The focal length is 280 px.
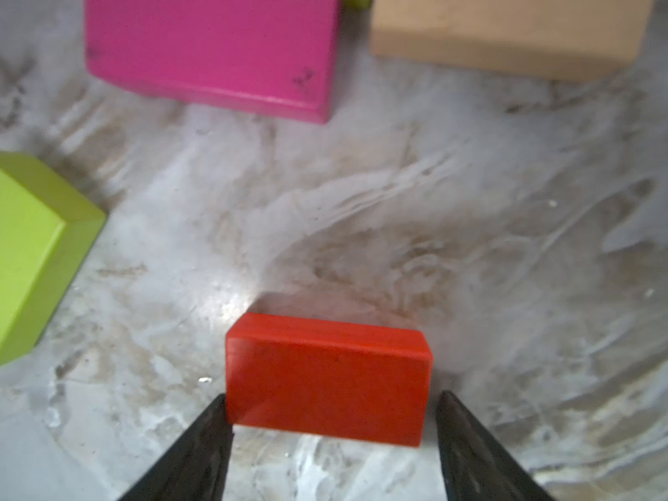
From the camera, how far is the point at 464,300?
8.9cm

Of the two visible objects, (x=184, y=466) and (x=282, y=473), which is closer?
(x=184, y=466)

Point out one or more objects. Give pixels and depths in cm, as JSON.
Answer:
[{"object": "red block", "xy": [327, 372], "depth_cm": 8.1}]

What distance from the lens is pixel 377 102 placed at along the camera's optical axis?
0.079 metres

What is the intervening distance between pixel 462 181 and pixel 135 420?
0.460 ft

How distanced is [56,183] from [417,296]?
4.58 inches

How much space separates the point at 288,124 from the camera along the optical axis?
0.082 metres

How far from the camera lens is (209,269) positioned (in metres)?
0.093

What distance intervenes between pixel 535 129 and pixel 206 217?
10.0 centimetres

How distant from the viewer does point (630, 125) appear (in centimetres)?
7.6

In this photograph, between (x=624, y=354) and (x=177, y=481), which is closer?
(x=177, y=481)

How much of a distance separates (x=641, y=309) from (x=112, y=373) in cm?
17.8

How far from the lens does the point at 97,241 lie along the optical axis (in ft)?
0.309

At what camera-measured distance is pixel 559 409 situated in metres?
0.093

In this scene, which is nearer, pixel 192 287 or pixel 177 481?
pixel 177 481

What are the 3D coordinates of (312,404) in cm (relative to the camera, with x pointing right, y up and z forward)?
(-0.6, -4.2, 8.3)

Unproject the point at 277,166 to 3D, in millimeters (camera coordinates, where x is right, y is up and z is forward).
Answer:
(-17, 24, 85)

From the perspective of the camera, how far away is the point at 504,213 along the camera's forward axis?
8.3 centimetres
